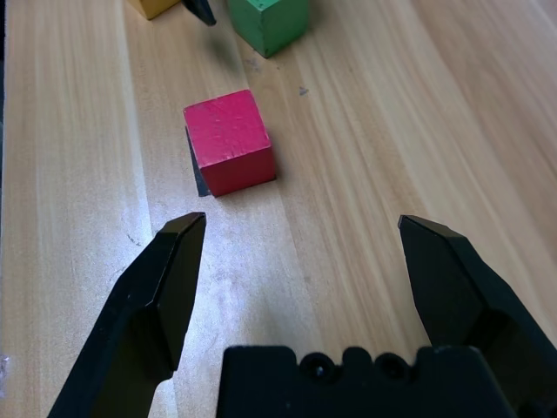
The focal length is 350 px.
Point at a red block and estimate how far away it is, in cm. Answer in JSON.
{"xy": [229, 138], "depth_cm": 17.8}
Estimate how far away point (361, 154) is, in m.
0.22
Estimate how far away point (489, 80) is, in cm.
23.4
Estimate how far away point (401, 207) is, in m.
0.20
